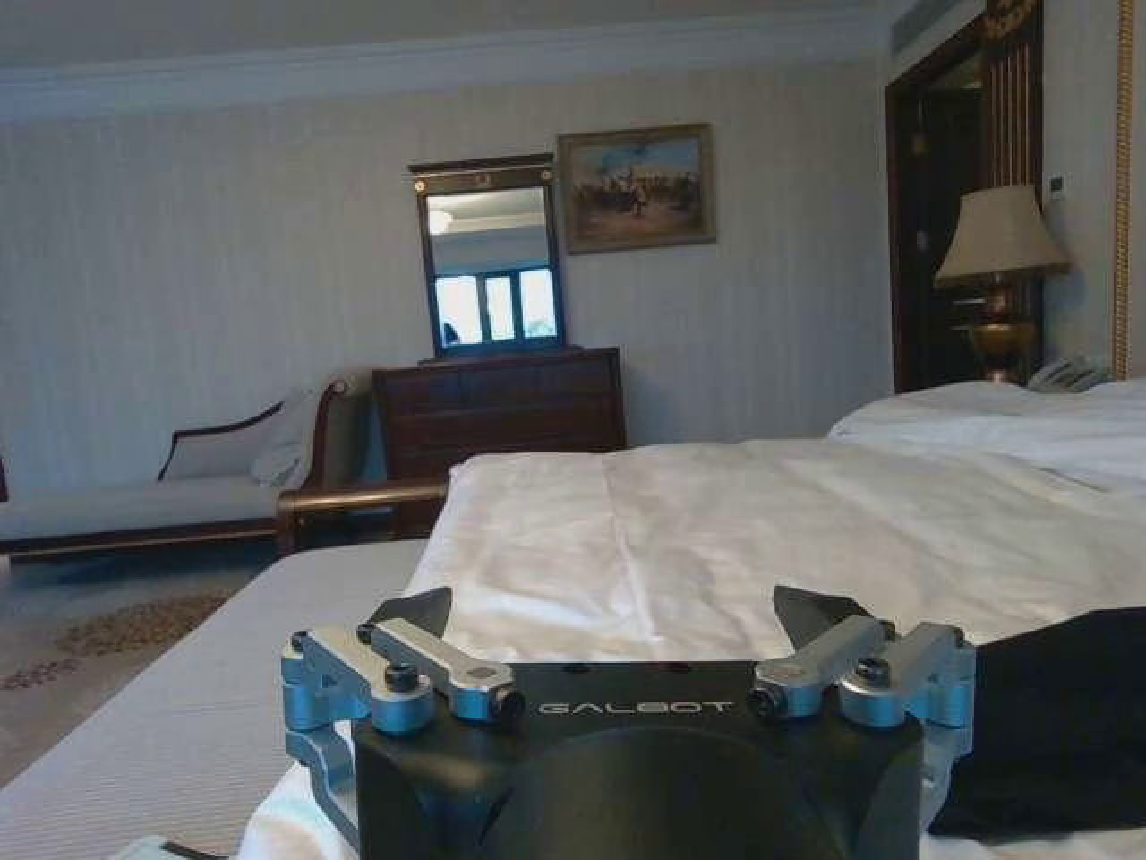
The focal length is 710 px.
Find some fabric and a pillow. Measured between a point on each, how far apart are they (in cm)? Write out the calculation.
Fabric: at (192, 500), depth ≈ 308.6 cm
Pillow: at (283, 448), depth ≈ 328.4 cm
Difference across the image ≈ 39.4 cm
Depth difference = 328.4 − 308.6 = 19.8 cm
Total distance = √(difference across the image² + depth difference²) = √(39.4² + 19.8²) = 44.1 cm
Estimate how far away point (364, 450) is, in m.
3.577
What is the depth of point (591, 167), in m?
3.673
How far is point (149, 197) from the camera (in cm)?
359.2
